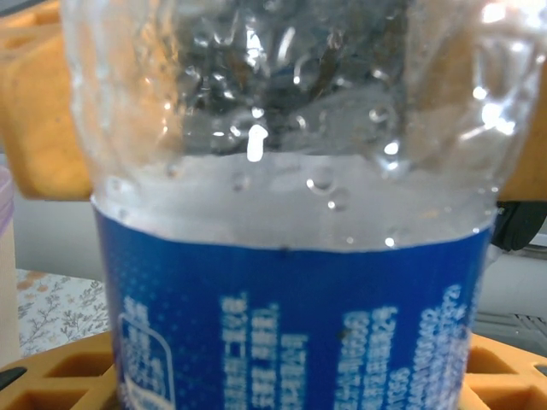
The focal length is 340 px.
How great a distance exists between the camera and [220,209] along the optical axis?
0.050 m

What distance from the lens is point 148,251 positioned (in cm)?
4.8

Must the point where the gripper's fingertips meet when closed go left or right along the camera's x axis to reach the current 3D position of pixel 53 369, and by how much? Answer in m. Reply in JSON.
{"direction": "left", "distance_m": 0.044}

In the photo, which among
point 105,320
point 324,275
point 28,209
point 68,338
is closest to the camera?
point 324,275

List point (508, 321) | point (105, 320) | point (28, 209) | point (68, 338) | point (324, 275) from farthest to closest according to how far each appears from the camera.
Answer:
point (508, 321)
point (28, 209)
point (105, 320)
point (68, 338)
point (324, 275)

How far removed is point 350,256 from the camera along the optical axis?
4.6 centimetres

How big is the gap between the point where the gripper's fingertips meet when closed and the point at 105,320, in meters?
0.624

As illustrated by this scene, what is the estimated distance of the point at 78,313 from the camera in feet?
2.023

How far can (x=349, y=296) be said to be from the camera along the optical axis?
1.81 inches

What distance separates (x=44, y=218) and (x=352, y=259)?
0.938 meters

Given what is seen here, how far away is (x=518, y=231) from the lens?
329 millimetres

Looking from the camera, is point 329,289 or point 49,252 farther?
point 49,252

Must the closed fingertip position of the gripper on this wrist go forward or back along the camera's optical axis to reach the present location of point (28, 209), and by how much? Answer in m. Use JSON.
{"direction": "forward", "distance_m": 0.702}

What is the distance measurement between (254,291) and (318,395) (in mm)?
18

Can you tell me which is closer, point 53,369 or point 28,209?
point 53,369

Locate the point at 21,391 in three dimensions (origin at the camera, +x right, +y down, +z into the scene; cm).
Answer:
(-4.3, 3.2, 5.7)

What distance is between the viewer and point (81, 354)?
0.071m

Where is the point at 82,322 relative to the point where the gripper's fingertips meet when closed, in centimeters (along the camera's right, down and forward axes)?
(-33.7, 17.5, 50.4)

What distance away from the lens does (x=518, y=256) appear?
0.820 metres

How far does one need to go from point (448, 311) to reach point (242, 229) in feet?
0.108

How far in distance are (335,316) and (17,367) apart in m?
0.063

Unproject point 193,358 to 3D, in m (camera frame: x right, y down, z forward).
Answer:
(-0.011, 0.022, 0.048)

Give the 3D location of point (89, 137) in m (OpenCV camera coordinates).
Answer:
(-0.027, -0.010, 0.049)

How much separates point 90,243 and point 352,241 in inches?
35.72

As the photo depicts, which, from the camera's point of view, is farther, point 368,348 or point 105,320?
point 105,320

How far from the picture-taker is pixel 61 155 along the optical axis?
0.149 ft
